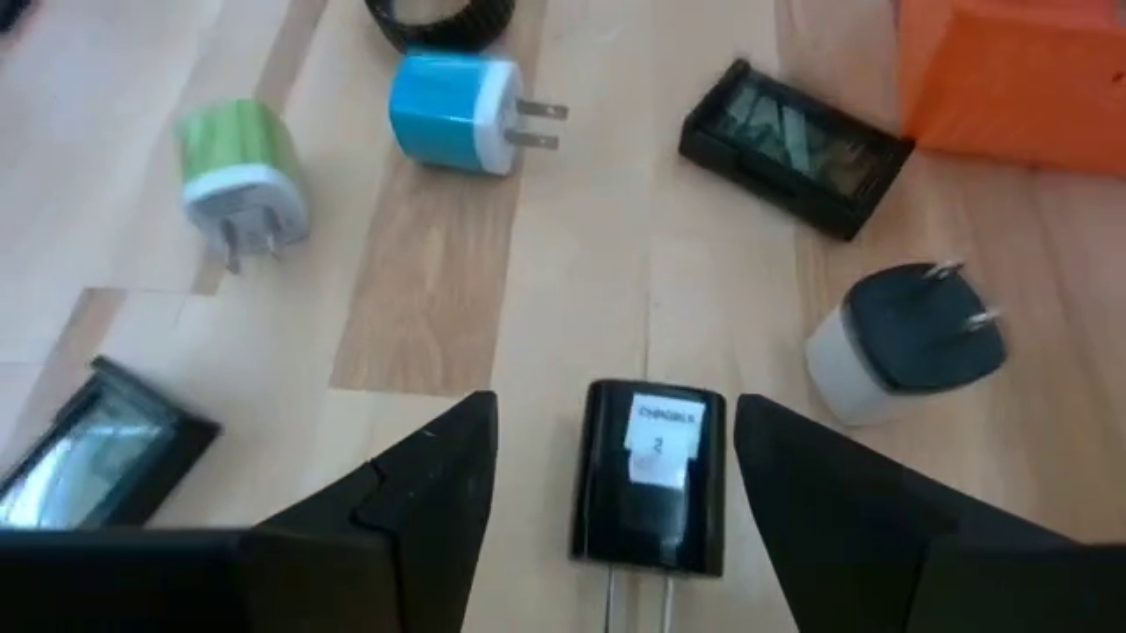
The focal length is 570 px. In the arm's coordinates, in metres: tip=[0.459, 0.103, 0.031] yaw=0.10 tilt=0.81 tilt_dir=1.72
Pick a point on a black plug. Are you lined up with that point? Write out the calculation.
Black plug: pixel (651, 477)
Where the gripper would land if lowered vertically: (617, 437)
Error right in the image ≈ 0.006 m
Error up in the image ≈ -0.009 m
Image right, in the arm's axes = (cos(yaw), sin(yaw)) = (cos(0.10), sin(0.10)) = (0.995, 0.100)
Image up, in the arm's axes = (-sin(yaw), cos(yaw)) = (-0.100, 0.995)
Move = error right * image right + error up * image up = 0.006 * (0.995, 0.100) + (-0.009) * (-0.100, 0.995) = (0.007, -0.008) m
New position = tip + move = (0.459, 0.103) + (0.007, -0.008) = (0.466, 0.095) m
Distance to move = sqrt(0.007^2 + (-0.008)^2) = 0.011 m
Lined up (within 0.02 m)? 0.011 < 0.02, so yes
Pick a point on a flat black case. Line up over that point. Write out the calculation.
Flat black case: pixel (792, 146)
Where the gripper would land if lowered vertically: (617, 437)
Error right in the image ≈ 0.058 m
Error up in the image ≈ 0.093 m
Image right, in the arm's axes = (cos(yaw), sin(yaw)) = (cos(0.10), sin(0.10)) = (0.995, 0.100)
Image up, in the arm's axes = (-sin(yaw), cos(yaw)) = (-0.100, 0.995)
Move = error right * image right + error up * image up = 0.058 * (0.995, 0.100) + 0.093 * (-0.100, 0.995) = (0.048, 0.098) m
New position = tip + move = (0.459, 0.103) + (0.048, 0.098) = (0.507, 0.201) m
Distance to move = sqrt(0.048^2 + 0.098^2) = 0.109 m
Already lined up (within 0.02 m)? 0.109 >= 0.02, so no
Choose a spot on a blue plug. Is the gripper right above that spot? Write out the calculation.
Blue plug: pixel (458, 115)
Where the gripper would land if lowered vertically: (617, 437)
Error right in the image ≈ -0.044 m
Error up in the image ≈ 0.096 m
Image right, in the arm's axes = (cos(yaw), sin(yaw)) = (cos(0.10), sin(0.10)) = (0.995, 0.100)
Image up, in the arm's axes = (-sin(yaw), cos(yaw)) = (-0.100, 0.995)
Move = error right * image right + error up * image up = -0.044 * (0.995, 0.100) + 0.096 * (-0.100, 0.995) = (-0.053, 0.091) m
New position = tip + move = (0.459, 0.103) + (-0.053, 0.091) = (0.406, 0.194) m
Distance to move = sqrt((-0.053)^2 + 0.091^2) = 0.105 m
Lined up (within 0.02 m)? 0.105 >= 0.02, so no
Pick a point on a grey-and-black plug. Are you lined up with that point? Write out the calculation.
Grey-and-black plug: pixel (898, 341)
Where the gripper would land if lowered vertically: (617, 437)
Error right in the image ≈ 0.060 m
Error up in the image ≈ 0.018 m
Image right, in the arm's axes = (cos(yaw), sin(yaw)) = (cos(0.10), sin(0.10)) = (0.995, 0.100)
Image up, in the arm's axes = (-sin(yaw), cos(yaw)) = (-0.100, 0.995)
Move = error right * image right + error up * image up = 0.060 * (0.995, 0.100) + 0.018 * (-0.100, 0.995) = (0.058, 0.024) m
New position = tip + move = (0.459, 0.103) + (0.058, 0.024) = (0.517, 0.127) m
Distance to move = sqrt(0.058^2 + 0.024^2) = 0.063 m
Lined up (within 0.02 m)? 0.063 >= 0.02, so no
